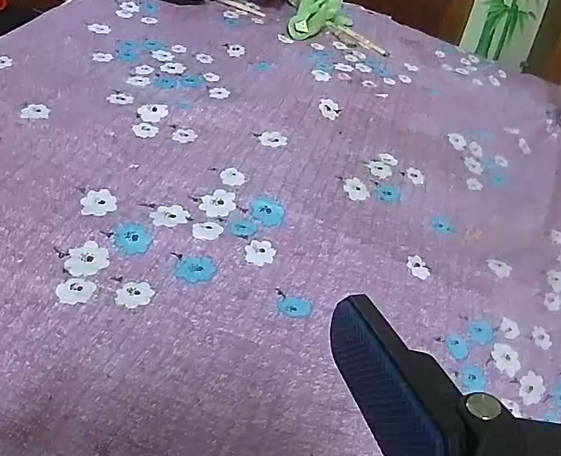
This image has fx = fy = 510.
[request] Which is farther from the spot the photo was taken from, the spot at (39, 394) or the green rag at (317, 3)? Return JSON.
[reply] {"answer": "green rag at (317, 3)"}
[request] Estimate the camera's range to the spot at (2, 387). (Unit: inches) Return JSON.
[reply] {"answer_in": 7.7}
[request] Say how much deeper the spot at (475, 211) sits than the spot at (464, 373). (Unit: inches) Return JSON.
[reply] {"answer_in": 5.6}
